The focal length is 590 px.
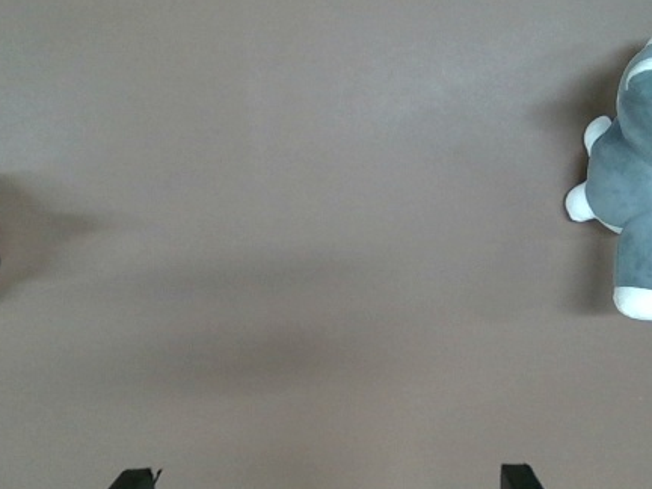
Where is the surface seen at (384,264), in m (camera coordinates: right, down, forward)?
(0.065, 0.023, 0.645)

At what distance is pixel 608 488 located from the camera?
0.663m

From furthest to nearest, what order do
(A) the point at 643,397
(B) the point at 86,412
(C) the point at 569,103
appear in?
(B) the point at 86,412
(A) the point at 643,397
(C) the point at 569,103

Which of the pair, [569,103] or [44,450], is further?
[44,450]

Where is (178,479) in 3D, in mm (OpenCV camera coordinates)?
(-175, 281, 700)

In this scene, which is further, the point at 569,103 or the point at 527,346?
the point at 527,346

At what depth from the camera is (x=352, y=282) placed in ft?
2.134

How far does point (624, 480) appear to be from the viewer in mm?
660

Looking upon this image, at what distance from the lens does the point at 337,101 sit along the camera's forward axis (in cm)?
62.4

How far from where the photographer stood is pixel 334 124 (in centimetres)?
62.7

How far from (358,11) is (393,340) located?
1.166 ft

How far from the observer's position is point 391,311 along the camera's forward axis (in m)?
0.652

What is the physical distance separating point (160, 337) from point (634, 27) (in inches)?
24.13

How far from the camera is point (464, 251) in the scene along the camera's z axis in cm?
63.6

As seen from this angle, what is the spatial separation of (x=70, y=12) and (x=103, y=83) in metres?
0.078

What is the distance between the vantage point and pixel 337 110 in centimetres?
62.5

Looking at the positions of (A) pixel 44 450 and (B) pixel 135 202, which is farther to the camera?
(A) pixel 44 450

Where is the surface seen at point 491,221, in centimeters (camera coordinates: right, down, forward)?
(18.1, -2.5, 62.9)

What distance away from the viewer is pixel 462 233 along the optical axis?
0.633 m

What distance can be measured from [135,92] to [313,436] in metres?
0.431

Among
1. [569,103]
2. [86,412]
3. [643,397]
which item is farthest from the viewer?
[86,412]

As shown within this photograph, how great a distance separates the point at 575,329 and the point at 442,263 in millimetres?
170

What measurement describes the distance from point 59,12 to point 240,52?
0.193 m
